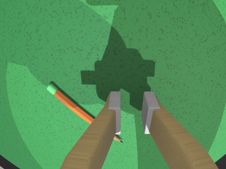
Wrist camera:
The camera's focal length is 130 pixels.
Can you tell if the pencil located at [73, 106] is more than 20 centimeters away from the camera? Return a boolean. False
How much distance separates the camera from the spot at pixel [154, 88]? Maybe 10.6 centimeters.
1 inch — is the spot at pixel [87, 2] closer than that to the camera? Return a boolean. False
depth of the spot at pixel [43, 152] I'd say 17.2 centimeters.
